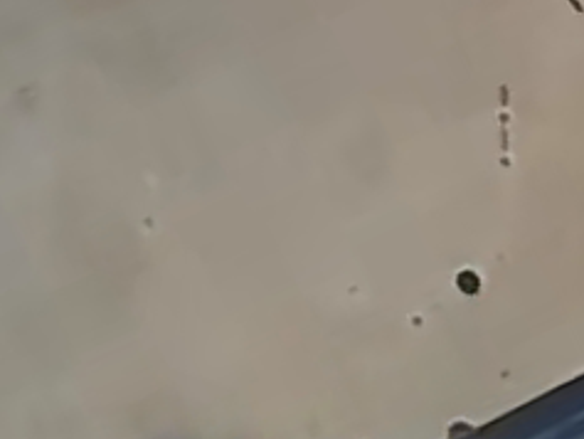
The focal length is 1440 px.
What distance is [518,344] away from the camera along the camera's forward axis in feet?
1.267

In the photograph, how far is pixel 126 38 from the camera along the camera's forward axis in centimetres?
41.5

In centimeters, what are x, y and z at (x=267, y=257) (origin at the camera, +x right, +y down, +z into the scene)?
(-0.7, 1.1, 39.8)

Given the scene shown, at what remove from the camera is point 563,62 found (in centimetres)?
40.9

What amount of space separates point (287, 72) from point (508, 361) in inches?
4.03

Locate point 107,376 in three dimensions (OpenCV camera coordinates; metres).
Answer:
(-0.050, 0.042, 0.388)

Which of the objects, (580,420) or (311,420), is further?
(311,420)

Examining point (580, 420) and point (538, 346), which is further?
point (538, 346)

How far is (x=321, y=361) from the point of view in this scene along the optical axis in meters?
0.390

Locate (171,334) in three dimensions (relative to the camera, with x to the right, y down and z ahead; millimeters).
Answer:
(-33, 31, 392)

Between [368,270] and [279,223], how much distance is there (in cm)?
2.8

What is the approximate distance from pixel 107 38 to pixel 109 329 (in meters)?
0.086

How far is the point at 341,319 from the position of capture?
39.3cm

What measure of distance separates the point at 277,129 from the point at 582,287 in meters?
0.095

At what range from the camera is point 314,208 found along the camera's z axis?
0.401 meters

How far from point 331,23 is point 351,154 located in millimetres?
39

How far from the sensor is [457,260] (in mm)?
395

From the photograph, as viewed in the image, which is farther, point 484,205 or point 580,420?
point 484,205

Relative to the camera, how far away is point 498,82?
40.8 centimetres

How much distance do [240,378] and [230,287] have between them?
26 mm

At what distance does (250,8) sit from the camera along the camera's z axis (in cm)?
41.6
